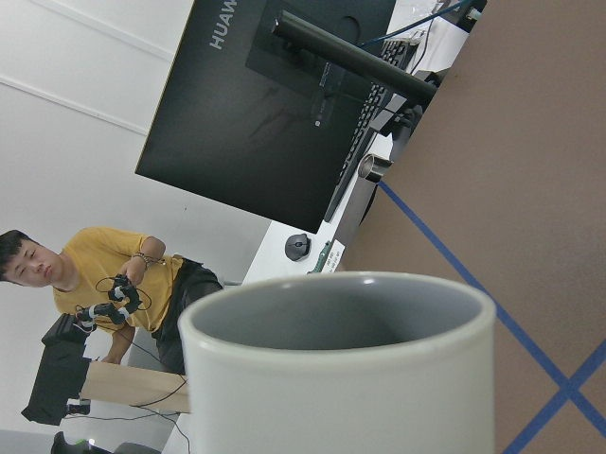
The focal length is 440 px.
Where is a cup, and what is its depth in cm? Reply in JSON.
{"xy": [337, 363], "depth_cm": 10.4}
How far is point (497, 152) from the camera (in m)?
0.48
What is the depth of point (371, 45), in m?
0.76
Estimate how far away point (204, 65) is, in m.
0.65
